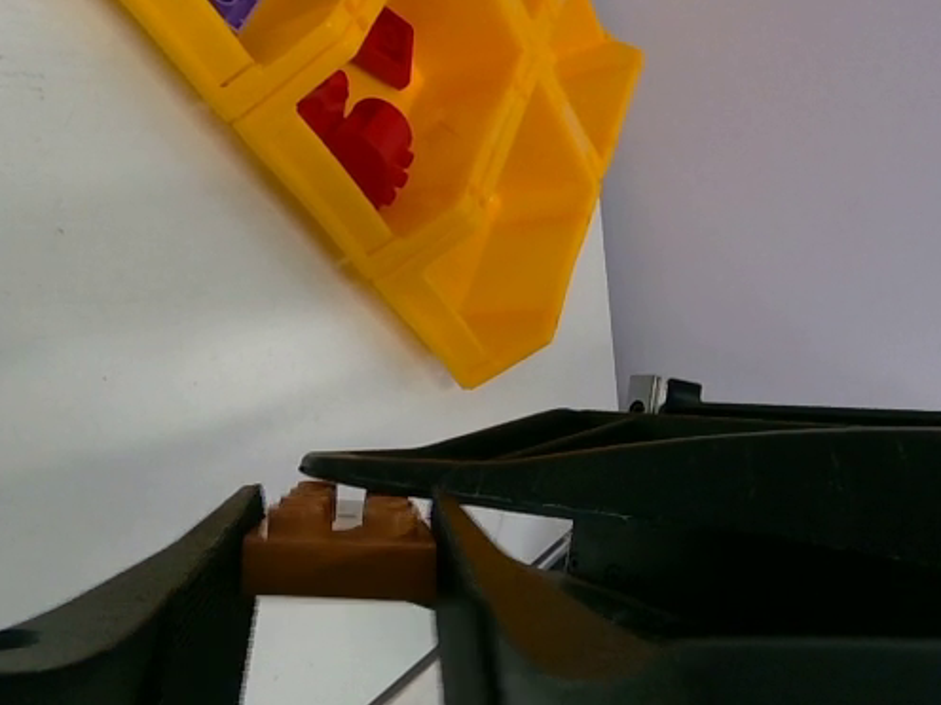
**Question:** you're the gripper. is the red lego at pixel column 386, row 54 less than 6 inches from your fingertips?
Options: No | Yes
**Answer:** No

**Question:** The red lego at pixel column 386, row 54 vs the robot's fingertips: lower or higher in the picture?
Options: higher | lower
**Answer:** higher

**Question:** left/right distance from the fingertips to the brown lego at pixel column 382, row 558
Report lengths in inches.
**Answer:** 0.3 inches right

